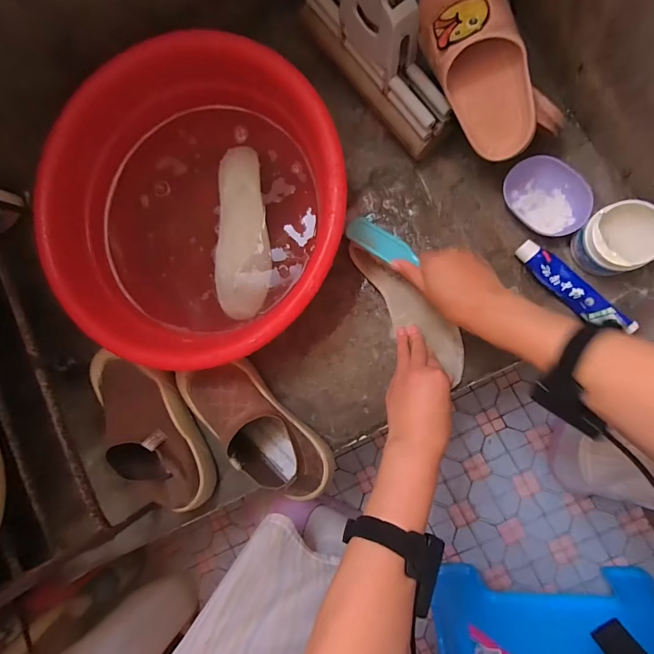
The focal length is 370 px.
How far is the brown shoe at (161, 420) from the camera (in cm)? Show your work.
Edges: (100, 349), (183, 513)
Physical span across the line of sight ≈ 25.5 cm
Span in the image = √((183 − 100)² + (513 − 349)²) = 184 px
Distance = focal length × physical span ÷ span in the image = 370 × 25.5 ÷ 184 = 51.3 cm
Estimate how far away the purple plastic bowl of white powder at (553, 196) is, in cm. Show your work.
Edges: (502, 194), (593, 195)
Physical span across the line of sight ≈ 11.7 cm
Span in the image = √((593 − 502)² + (195 − 194)²) = 91 px
Distance = focal length × physical span ÷ span in the image = 370 × 11.7 ÷ 91 = 47.6 cm
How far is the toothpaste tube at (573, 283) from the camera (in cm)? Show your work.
Edges: (522, 244), (631, 334)
Physical span across the line of sight ≈ 17.9 cm
Span in the image = √((631 − 522)² + (334 − 244)²) = 141 px
Distance = focal length × physical span ÷ span in the image = 370 × 17.9 ÷ 141 = 47.0 cm
